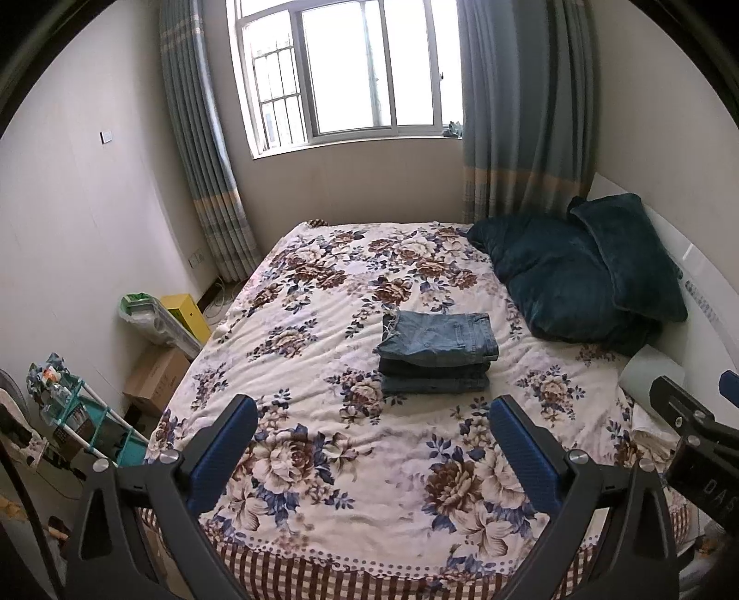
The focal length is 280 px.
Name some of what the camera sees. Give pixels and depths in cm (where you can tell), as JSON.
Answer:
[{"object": "floral bedspread", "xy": [323, 465], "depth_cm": 63.8}, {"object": "teal rack", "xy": [88, 425]}]

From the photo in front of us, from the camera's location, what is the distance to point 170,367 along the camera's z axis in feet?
4.323

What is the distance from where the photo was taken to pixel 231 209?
1783mm

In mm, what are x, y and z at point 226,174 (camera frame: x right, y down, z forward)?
(-995, -962, 1610)

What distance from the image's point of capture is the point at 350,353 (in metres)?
0.914

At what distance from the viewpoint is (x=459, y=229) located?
4.792ft

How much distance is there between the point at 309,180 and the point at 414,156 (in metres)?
0.704

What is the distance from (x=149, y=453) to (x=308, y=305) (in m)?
0.860

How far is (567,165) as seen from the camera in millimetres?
1218

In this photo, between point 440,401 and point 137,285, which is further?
point 137,285

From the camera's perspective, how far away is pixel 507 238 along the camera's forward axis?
1159mm

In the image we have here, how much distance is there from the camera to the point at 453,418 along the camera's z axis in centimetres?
70.6

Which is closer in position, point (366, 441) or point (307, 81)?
point (366, 441)

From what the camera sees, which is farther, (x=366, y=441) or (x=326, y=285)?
(x=326, y=285)

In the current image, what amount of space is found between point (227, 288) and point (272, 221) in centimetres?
72.2

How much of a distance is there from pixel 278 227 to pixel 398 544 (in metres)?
2.065

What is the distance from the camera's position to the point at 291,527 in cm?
51.0

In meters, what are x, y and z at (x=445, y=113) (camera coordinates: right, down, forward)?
(0.470, -1.237, 1.394)
